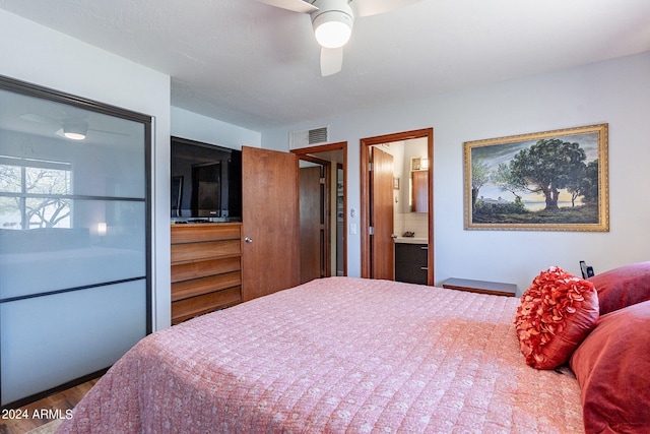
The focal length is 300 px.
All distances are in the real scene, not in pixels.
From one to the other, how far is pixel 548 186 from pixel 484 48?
1.29 meters

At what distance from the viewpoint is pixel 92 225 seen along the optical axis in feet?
7.44

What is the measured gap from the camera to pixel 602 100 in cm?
242

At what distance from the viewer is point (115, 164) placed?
7.80 ft

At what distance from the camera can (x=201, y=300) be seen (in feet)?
10.9

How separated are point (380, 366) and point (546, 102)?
9.13 feet

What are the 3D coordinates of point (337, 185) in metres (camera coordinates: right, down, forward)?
(0.23, -0.57, 5.50)

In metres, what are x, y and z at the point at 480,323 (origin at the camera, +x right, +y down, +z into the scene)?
(0.72, 0.49, 1.40)

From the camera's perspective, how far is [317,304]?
1721 millimetres

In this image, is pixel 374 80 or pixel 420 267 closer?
pixel 374 80

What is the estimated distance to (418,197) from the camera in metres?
4.75

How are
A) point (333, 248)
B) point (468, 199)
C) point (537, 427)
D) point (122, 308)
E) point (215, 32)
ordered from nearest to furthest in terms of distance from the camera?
point (537, 427), point (215, 32), point (122, 308), point (468, 199), point (333, 248)

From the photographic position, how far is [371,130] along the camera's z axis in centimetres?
352

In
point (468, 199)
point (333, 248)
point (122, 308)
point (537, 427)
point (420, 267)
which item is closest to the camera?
point (537, 427)

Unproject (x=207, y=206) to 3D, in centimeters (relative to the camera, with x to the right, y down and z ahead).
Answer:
(-131, -11, 339)

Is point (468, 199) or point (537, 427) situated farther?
point (468, 199)

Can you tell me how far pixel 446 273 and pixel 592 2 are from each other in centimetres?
226

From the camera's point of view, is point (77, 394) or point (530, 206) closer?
point (77, 394)

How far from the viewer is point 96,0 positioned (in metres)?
1.74

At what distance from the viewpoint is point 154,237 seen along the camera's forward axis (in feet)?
8.52

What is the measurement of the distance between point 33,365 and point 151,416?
1607 millimetres

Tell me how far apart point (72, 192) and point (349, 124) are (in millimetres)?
2748

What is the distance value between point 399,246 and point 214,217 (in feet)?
8.43
